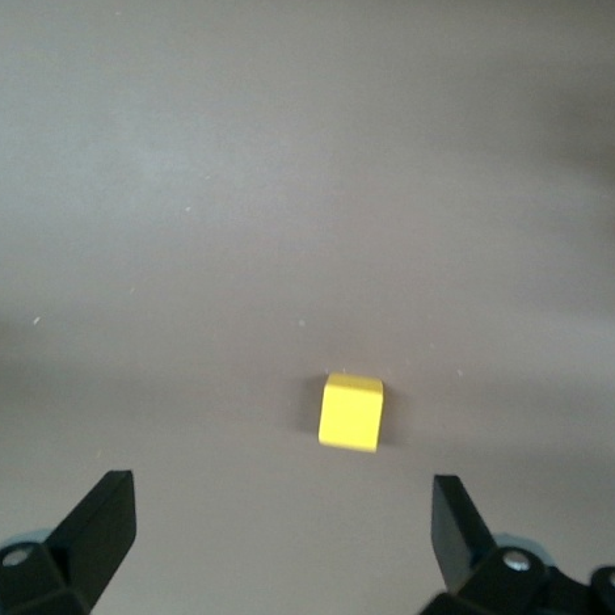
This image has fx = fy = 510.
- What's the sideways correction so the jaws line up with the yellow block? Answer in a sentence.
- The lateral shift required before the jaws line up with the yellow block is 38mm right.
- If the hand keeps moving straight where it points, how far until the fingertips are level with the yellow block? Answer in a sentence.
- Moving straight along its axis, the tool tip reaches the level of the yellow block after 257mm.
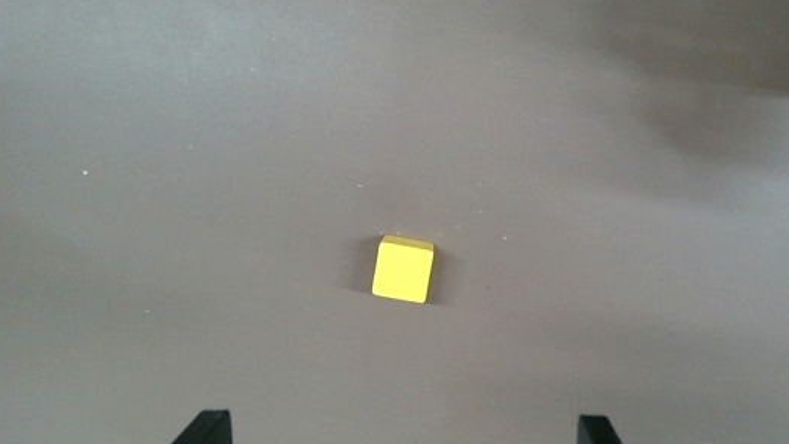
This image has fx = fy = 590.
- What's the sideways correction so the jaws line up with the yellow block? Answer in a sentence.
- The lateral shift required before the jaws line up with the yellow block is 27mm left.
- If the hand keeps moving straight where it points, how far until the fingertips are level with the yellow block? Answer in a sentence.
- Moving straight along its axis, the tool tip reaches the level of the yellow block after 369mm.
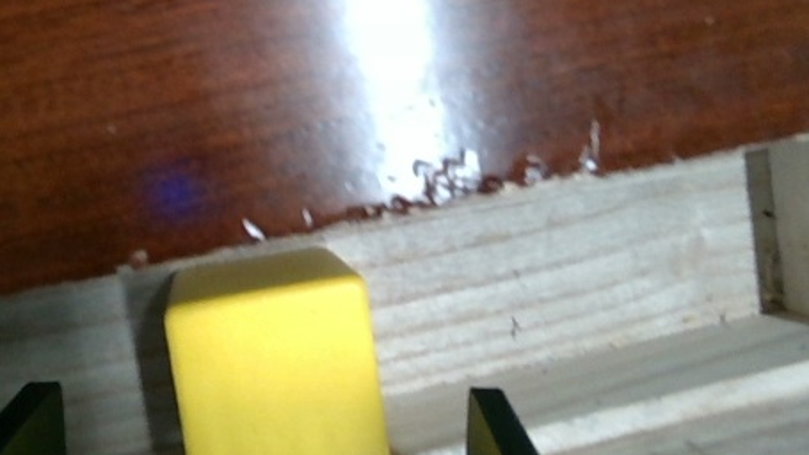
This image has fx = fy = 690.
- If the hand keeps moving straight where it points, how far until the fingertips are level with the yellow block? Answer in a sentence.
- Moving straight along its axis, the tool tip reaches the level of the yellow block after 5mm.
